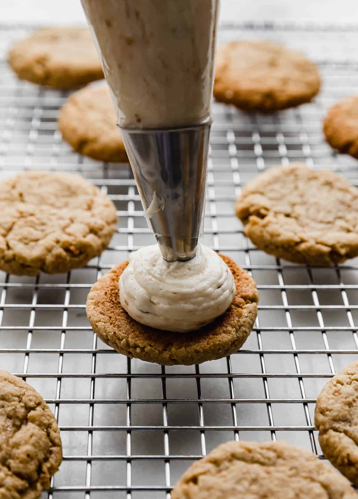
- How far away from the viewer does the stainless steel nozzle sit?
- 296 millimetres
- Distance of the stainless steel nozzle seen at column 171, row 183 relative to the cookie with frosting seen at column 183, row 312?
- 58 millimetres
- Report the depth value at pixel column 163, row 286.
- 333 millimetres
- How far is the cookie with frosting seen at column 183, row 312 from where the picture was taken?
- 330 millimetres
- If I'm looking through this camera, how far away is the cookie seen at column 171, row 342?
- 334 millimetres
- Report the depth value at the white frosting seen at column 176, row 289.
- 332 millimetres
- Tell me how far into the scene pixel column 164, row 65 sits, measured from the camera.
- 269 millimetres
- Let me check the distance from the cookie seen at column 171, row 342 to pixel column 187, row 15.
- 129 millimetres
